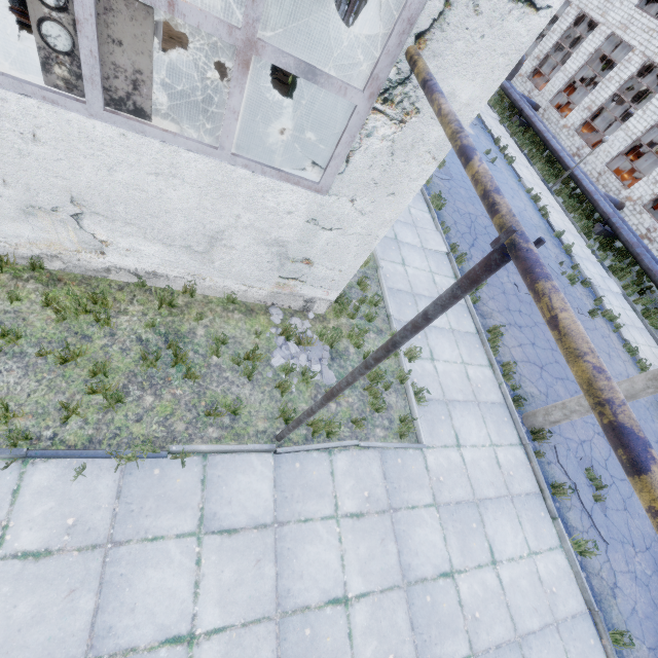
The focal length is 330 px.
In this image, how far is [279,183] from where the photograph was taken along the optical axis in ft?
14.1

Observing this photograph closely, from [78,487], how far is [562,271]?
17.1 m

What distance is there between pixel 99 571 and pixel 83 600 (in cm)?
26

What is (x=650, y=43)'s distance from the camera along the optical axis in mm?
22203

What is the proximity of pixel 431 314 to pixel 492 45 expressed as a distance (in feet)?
9.75

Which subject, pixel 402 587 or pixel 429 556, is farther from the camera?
pixel 429 556

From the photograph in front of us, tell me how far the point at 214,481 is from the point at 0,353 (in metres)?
3.27

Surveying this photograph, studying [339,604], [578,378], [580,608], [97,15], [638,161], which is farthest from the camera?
[638,161]

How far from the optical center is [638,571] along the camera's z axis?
7.25m

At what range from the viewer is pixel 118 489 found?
4.12 meters

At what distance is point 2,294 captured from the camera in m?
4.66

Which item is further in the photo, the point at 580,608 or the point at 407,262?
the point at 407,262

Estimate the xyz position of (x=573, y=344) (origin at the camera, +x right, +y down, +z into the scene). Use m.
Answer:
(1.14, 0.07, 1.54)

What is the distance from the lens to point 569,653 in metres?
5.57

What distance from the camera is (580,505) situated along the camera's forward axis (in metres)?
7.50

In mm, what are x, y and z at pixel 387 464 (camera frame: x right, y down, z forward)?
(1045, 2432, 5918)

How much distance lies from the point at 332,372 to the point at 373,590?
342cm

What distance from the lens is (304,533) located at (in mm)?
4773

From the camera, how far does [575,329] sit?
5.11 ft

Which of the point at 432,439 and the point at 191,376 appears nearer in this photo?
the point at 191,376

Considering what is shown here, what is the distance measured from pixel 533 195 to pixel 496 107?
13.0 meters

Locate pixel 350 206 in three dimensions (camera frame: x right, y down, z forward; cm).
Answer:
(30, -177, 475)

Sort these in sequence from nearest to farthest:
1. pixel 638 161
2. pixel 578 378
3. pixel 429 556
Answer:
pixel 578 378 < pixel 429 556 < pixel 638 161
